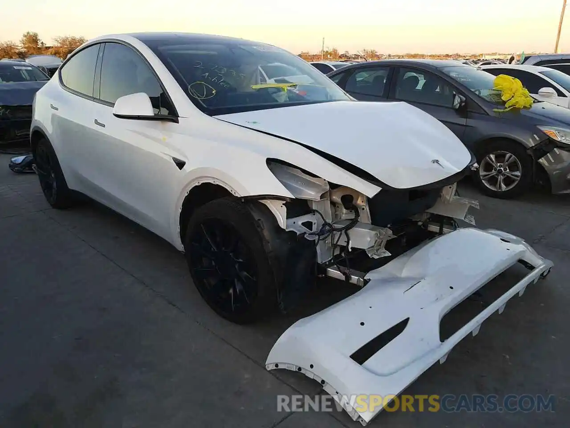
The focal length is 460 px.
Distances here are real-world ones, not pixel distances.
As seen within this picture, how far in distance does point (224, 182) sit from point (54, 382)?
1379mm

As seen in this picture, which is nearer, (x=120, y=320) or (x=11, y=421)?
(x=11, y=421)

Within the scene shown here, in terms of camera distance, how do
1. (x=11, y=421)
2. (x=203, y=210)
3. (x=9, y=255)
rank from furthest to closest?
(x=9, y=255) > (x=203, y=210) > (x=11, y=421)

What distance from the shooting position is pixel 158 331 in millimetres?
2832

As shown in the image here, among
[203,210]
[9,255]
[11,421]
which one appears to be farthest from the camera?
[9,255]

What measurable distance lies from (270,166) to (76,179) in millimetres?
2558

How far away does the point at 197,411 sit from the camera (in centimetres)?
221

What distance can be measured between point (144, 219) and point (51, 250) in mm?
1162

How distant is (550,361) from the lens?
2.56 metres

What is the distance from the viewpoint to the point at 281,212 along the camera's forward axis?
7.94ft

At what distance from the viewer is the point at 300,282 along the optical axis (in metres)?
2.53

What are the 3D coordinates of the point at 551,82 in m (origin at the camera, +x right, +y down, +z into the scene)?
(4.49, -2.21, 7.75)

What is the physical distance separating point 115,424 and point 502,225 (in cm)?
393

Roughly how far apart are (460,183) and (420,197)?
365 centimetres

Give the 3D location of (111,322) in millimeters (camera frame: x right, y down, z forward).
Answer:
(-1102, 689, 2926)

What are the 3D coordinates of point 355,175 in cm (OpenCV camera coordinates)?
(35, -19, 233)

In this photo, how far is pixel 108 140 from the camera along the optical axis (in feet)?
11.6

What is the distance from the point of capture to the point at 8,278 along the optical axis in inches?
138

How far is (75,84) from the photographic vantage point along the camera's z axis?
165 inches

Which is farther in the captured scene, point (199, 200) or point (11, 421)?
point (199, 200)

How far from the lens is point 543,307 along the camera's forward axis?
3.06 meters

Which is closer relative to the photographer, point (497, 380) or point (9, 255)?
point (497, 380)

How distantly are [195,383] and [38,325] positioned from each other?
1.22m
